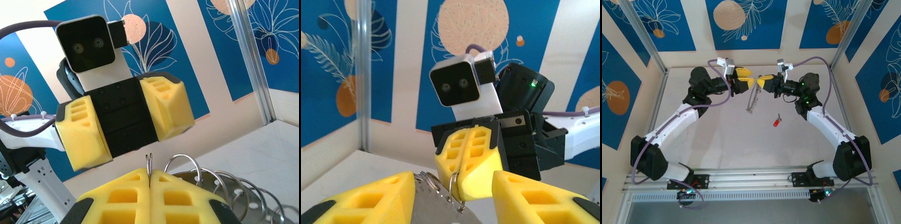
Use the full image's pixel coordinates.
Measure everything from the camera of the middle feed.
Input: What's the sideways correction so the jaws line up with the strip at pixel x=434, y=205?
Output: Left: 1.4 centimetres
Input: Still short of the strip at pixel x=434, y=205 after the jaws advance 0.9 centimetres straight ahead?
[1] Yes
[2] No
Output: 1
